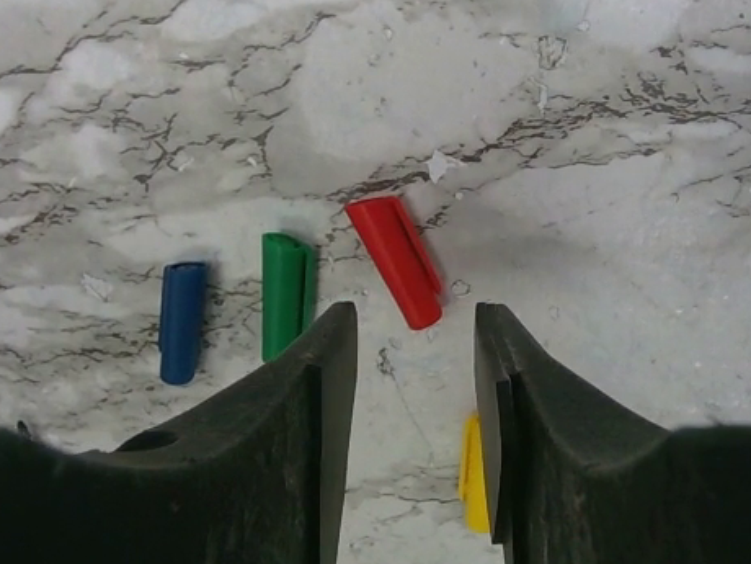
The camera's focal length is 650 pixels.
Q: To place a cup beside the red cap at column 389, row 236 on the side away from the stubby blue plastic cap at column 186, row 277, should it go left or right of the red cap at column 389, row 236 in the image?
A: Right
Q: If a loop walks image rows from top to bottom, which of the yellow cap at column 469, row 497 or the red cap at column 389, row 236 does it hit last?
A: The yellow cap
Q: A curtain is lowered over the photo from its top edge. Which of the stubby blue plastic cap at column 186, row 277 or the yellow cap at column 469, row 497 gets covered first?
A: The stubby blue plastic cap
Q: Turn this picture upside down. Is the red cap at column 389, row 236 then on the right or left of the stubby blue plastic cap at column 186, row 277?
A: Left
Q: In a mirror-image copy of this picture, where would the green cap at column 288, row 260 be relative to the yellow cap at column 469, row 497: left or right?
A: Right
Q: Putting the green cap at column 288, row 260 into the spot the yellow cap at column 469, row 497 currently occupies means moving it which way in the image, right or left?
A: Right
